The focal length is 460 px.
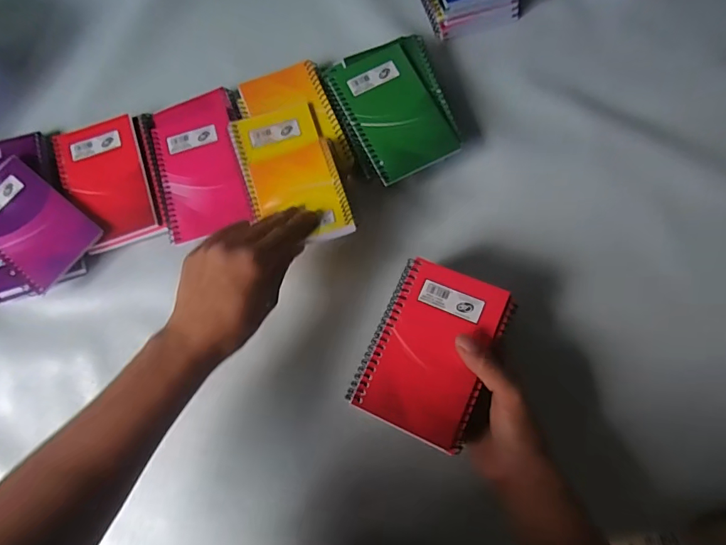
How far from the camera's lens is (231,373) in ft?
1.407

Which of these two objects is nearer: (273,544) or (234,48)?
(273,544)

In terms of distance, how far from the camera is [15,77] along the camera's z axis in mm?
509

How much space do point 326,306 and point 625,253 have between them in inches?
11.60

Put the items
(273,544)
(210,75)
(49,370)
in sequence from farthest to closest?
(210,75) → (49,370) → (273,544)

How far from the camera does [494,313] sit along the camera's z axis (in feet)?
1.175

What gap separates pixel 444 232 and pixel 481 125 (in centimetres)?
12.0

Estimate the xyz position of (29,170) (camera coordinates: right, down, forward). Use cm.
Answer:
(-32.9, -10.1, 44.9)

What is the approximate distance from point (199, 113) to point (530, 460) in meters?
0.441

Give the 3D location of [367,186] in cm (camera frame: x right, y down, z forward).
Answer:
(0.4, -8.7, 45.8)

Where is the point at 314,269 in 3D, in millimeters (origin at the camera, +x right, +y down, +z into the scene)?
(-48, -3, 453)

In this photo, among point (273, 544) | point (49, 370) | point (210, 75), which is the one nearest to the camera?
point (273, 544)

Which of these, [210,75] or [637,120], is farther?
[210,75]

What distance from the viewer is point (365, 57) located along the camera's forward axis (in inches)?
18.14

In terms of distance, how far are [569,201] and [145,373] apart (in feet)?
1.324

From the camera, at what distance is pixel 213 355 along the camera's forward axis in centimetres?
32.1

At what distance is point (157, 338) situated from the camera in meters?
0.321

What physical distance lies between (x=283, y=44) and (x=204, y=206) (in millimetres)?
246

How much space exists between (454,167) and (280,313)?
9.02 inches

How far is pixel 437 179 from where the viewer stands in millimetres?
466

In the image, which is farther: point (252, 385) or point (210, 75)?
point (210, 75)

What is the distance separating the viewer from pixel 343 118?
1.489 feet

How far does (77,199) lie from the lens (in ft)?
1.478
